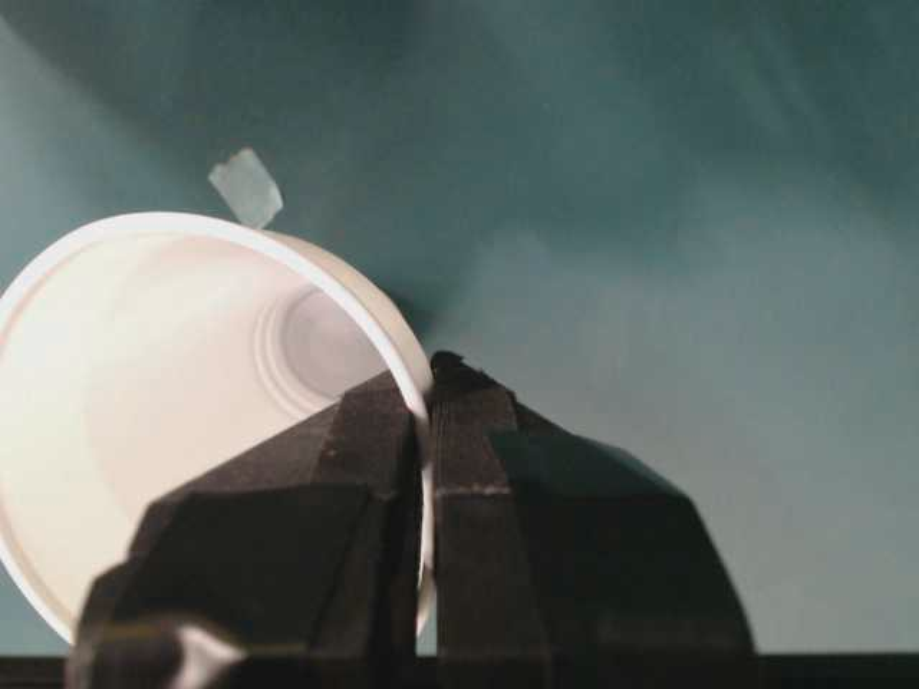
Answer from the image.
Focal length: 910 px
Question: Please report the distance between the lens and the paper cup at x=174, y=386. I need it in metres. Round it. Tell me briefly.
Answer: Looking through the camera, the paper cup at x=174, y=386 is about 0.16 m away.

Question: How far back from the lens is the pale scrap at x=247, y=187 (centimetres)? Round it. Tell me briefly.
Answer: From the lens, the pale scrap at x=247, y=187 is about 20 cm away.

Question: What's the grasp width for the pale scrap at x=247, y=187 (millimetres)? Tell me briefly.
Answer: In reality, the pale scrap at x=247, y=187 is 16 mm wide.

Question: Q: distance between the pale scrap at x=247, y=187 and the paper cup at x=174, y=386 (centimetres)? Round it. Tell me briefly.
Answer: The distance from the pale scrap at x=247, y=187 to the paper cup at x=174, y=386 is 6 cm.

